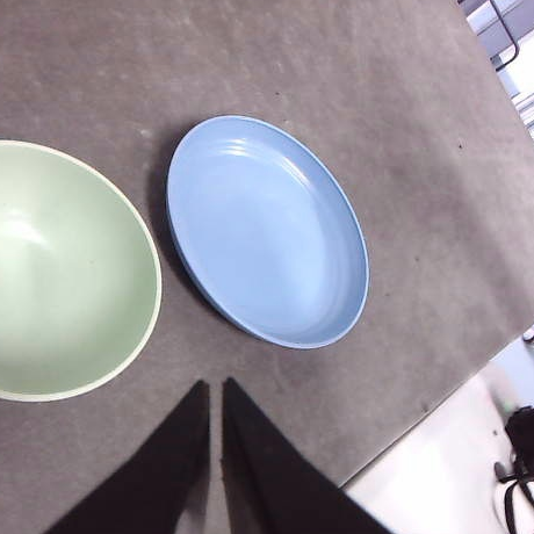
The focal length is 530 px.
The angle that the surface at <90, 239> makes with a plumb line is 42°.
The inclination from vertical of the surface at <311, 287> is 83°.
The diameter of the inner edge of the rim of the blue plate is 190 mm.
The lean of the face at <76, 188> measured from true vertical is 28°.
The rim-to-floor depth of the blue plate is 21 mm.
